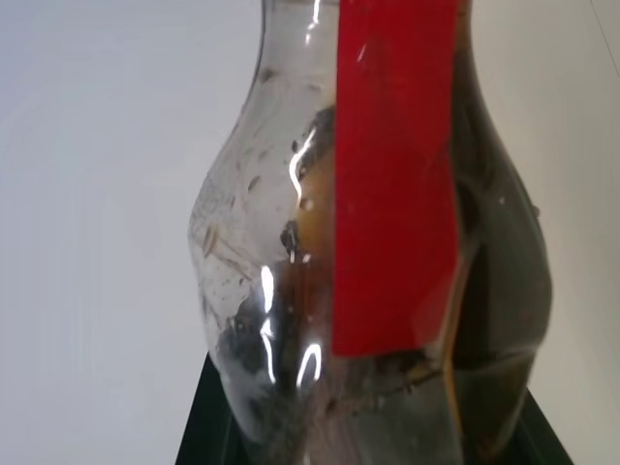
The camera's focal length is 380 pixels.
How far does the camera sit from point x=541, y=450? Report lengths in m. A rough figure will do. about 0.07 meters
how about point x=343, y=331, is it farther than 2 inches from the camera yes
